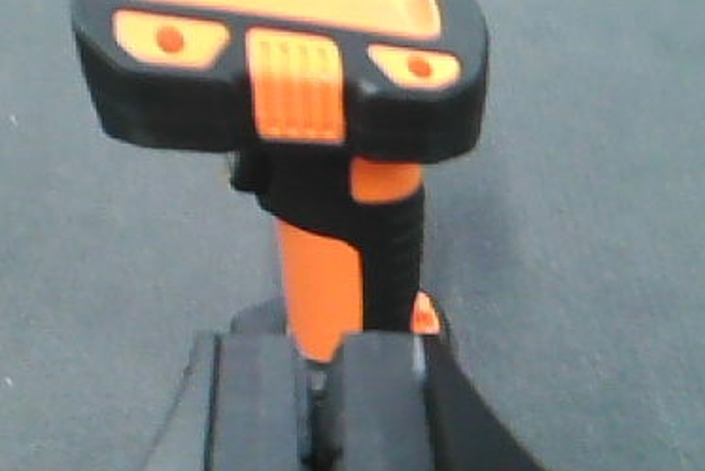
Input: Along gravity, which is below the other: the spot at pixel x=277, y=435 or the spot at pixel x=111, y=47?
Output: The spot at pixel x=111, y=47
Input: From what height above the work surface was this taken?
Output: 0.296 m
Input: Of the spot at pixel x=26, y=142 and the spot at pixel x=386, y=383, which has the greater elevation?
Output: The spot at pixel x=386, y=383
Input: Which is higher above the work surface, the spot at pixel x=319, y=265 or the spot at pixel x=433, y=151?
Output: The spot at pixel x=433, y=151
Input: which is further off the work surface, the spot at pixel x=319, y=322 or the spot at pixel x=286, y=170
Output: The spot at pixel x=286, y=170
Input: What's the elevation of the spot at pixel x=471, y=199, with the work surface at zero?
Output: 0.000 m
